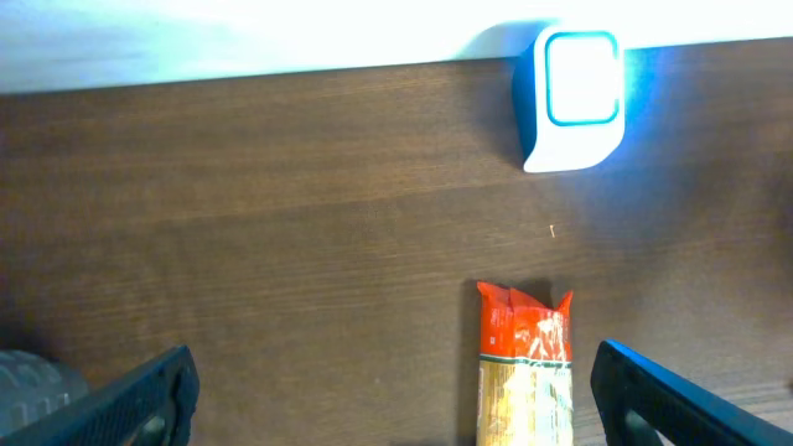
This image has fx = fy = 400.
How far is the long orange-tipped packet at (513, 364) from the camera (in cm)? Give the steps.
Actual span ≈ 8.0 cm
Edge pixels: (480, 364), (570, 364)
Span in pixels = 570 - 480 = 90 px
Distance = focal length · actual span / span in pixels = 400 · 8.0 / 90 = 35.6 cm
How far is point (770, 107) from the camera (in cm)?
48.7
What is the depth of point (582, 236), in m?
0.425
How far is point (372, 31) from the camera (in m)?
0.399
